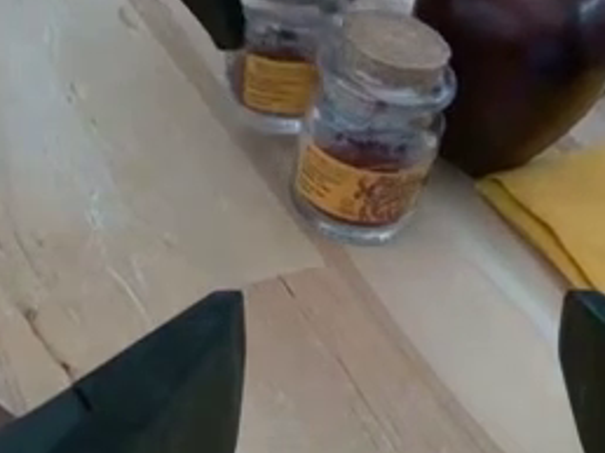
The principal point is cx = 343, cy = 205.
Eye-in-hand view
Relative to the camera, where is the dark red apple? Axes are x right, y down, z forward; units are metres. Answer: (0.053, -0.056, 0.223)
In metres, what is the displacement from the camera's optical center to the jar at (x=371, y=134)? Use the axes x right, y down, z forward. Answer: (0.008, -0.017, 0.206)
